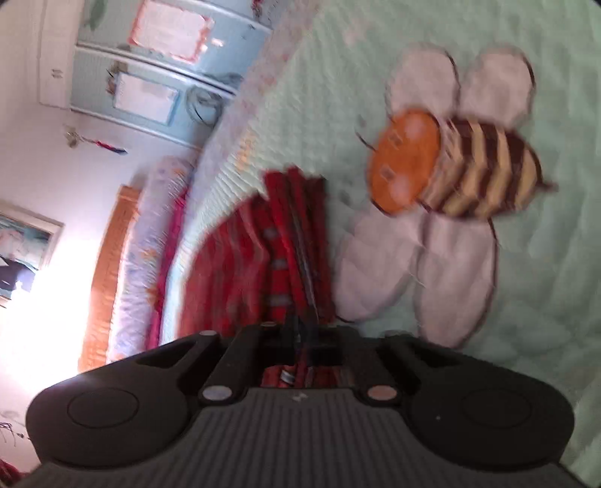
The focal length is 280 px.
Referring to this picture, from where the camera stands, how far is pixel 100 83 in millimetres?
1560

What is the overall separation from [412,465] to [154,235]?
1521 millimetres

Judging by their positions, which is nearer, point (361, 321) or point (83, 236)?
point (361, 321)

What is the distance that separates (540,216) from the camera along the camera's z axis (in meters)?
0.06

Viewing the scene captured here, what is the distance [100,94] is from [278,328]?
2755 millimetres

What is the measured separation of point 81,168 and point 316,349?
2483 millimetres

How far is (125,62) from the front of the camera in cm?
147.0

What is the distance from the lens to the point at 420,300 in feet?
0.33

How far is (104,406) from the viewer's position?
0.146 ft

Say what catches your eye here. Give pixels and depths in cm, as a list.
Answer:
- rolled pillow (146, 244): 127.8 cm

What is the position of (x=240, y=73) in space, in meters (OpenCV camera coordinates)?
(-0.477, -1.343, 1.727)

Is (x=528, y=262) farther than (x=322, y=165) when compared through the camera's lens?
No

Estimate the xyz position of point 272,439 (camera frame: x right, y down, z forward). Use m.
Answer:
(-0.006, 0.035, 0.045)

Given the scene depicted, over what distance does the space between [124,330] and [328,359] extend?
4.325 ft

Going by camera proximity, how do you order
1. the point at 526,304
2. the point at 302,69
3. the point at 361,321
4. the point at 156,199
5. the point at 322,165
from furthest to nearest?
1. the point at 156,199
2. the point at 302,69
3. the point at 322,165
4. the point at 361,321
5. the point at 526,304

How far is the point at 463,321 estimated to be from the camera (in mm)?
81

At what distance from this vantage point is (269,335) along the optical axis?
9.8 centimetres

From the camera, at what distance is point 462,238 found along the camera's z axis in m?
0.09
